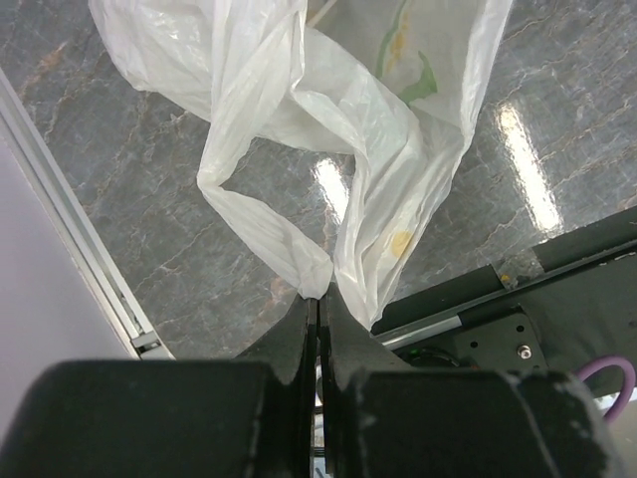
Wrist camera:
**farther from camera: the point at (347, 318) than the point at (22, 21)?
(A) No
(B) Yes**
(A)

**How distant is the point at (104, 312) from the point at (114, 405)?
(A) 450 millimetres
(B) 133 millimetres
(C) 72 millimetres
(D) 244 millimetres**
(A)

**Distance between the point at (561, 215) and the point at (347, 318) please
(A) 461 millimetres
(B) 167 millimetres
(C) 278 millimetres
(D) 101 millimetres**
(C)

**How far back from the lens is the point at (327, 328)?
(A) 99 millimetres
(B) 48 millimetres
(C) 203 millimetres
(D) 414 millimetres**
(A)

